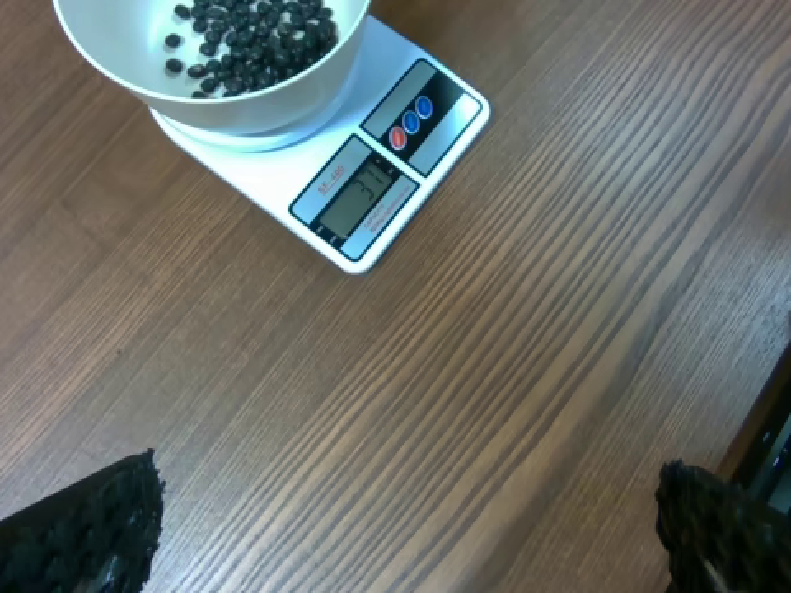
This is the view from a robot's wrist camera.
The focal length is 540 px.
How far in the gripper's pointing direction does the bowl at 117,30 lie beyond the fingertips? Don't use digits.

twenty-seven centimetres

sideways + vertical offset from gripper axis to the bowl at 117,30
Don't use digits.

left eighteen centimetres, then up eight centimetres

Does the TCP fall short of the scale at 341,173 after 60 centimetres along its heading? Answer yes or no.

no

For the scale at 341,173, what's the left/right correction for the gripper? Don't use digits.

left five centimetres

